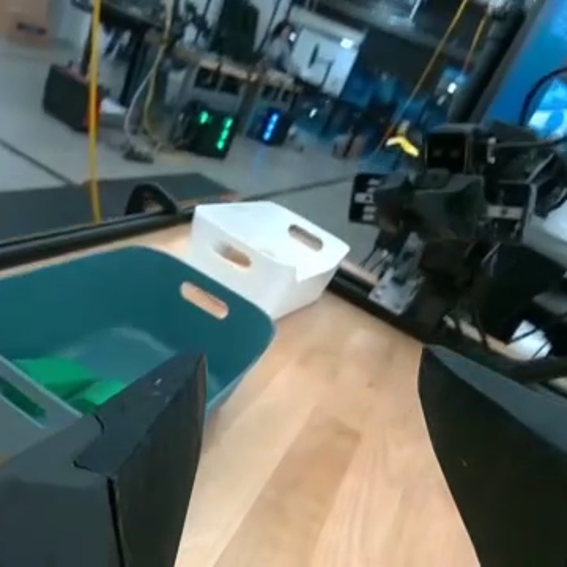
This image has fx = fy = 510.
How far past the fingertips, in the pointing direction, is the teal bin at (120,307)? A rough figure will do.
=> Approximately 12 inches.
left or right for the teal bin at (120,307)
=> I'm going with left.
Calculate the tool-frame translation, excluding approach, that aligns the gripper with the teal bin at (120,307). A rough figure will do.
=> Shift 5 inches to the left and 4 inches down.
